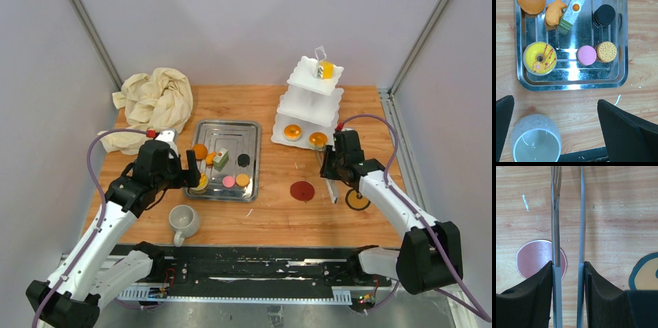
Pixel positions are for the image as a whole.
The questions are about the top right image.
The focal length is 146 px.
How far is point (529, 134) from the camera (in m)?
0.32
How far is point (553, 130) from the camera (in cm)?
24.8
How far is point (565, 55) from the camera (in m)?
0.33
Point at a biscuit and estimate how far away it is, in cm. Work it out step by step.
Location: (606, 51)
Opposite edges: (605, 41), (608, 62)
Apparent size = √((608 - 605)² + (62 - 41)²) = 21 px
True size ≈ 4.8 cm
Depth = focal length × true size / apparent size = 146 × 4.8 / 21 = 33.4 cm
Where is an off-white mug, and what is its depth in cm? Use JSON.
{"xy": [535, 138], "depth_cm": 31.8}
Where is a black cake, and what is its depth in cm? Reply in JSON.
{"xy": [604, 15], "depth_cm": 32.9}
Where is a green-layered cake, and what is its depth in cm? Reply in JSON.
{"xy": [567, 18], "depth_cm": 29.0}
